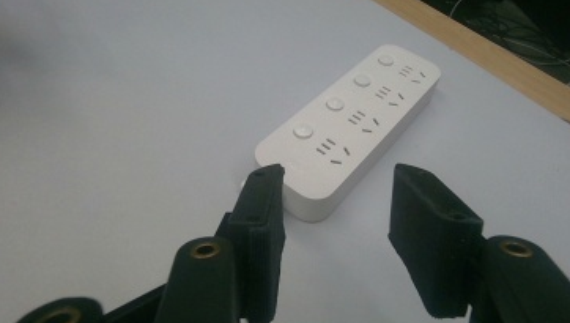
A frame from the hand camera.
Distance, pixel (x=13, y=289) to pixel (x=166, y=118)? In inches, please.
6 in.
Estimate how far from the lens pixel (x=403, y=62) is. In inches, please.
13 in.
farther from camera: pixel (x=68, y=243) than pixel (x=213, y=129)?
No.
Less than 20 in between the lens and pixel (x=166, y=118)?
Yes.
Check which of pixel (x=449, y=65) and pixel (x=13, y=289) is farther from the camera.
Pixel (x=449, y=65).
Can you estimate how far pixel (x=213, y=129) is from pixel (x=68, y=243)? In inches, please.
5 in.
